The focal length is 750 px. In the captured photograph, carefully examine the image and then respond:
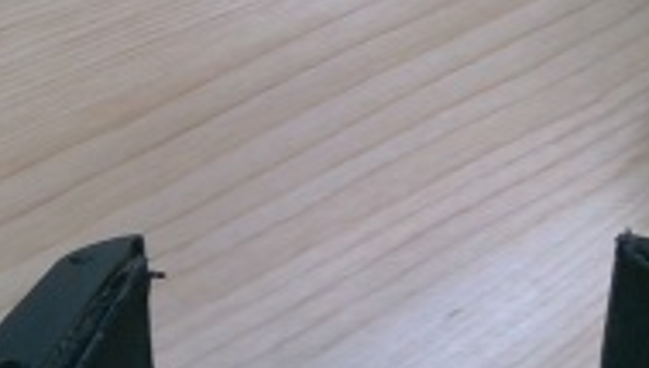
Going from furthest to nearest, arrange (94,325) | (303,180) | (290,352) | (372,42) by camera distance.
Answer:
(372,42), (303,180), (290,352), (94,325)

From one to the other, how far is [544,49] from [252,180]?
0.279 feet

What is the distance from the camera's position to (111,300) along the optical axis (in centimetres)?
8.6

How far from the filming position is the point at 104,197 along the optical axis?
170mm

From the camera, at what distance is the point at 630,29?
204 mm

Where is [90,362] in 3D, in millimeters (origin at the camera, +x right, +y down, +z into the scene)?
(-25, 19, 76)

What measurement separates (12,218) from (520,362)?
0.379 feet

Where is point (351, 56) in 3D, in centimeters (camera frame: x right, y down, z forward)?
(0.7, -3.2, 19.5)

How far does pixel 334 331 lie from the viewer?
154 mm

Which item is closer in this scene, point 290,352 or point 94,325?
point 94,325

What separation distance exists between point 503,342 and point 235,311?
0.185ft

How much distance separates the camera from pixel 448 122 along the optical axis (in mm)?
185

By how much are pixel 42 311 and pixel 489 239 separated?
112 mm

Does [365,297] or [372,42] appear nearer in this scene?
[365,297]

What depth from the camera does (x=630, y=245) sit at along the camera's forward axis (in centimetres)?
9.7

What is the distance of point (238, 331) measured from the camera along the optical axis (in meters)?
0.15

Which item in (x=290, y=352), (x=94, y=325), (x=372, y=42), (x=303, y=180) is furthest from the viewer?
(x=372, y=42)

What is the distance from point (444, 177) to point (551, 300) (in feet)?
0.12

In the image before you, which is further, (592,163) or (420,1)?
(420,1)

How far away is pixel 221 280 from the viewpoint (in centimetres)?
16.0

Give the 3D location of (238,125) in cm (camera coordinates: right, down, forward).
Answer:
(-2.1, -1.4, 18.2)

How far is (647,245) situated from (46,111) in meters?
0.14

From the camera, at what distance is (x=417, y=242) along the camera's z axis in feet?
0.55
